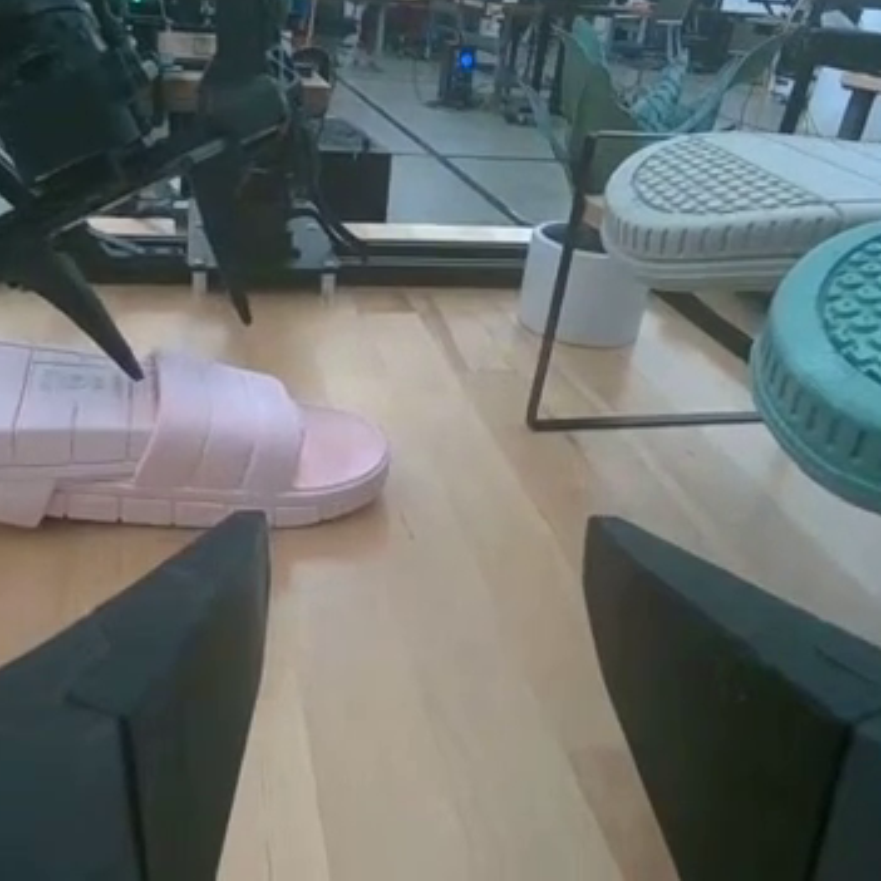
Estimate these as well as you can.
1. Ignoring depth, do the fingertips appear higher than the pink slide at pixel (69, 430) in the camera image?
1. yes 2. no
2. no
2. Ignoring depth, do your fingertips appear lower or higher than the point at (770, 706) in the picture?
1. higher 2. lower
1. higher
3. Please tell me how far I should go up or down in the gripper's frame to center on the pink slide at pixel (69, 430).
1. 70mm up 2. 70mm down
2. 70mm down
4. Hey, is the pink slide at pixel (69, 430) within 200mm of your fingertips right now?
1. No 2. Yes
1. No
